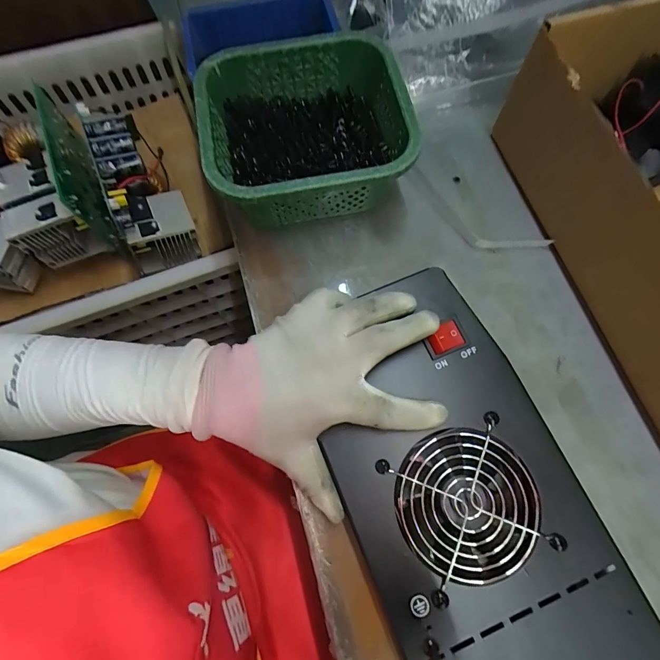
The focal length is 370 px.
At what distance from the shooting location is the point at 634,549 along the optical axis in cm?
25.1

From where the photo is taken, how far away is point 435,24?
1.127ft

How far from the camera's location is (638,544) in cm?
25.3

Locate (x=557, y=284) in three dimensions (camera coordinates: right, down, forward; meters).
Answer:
(0.202, -0.040, 0.327)

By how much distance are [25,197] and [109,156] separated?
3.62 inches

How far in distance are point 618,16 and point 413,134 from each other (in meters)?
0.181

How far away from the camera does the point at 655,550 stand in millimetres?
253

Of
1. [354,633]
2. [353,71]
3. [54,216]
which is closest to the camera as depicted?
[354,633]

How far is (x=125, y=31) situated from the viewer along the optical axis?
1.932 feet

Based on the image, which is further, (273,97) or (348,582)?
(273,97)

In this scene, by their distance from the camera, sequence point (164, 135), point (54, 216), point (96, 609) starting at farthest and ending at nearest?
point (164, 135) > point (54, 216) > point (96, 609)

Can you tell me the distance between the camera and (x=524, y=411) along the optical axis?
0.267m

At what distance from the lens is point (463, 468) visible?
0.246 m

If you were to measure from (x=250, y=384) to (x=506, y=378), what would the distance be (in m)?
0.185

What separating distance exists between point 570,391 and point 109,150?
49.6 cm

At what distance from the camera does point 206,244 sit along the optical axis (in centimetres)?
47.5

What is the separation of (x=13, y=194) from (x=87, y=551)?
373mm

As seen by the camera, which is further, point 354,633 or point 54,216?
point 54,216

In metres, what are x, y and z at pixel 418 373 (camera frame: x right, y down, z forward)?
(0.065, 0.032, 0.271)

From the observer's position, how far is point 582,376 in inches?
11.80

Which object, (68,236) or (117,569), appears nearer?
(117,569)

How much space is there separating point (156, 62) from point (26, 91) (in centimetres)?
21.0

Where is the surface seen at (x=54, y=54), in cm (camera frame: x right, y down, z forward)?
(-45.7, -45.6, 61.2)
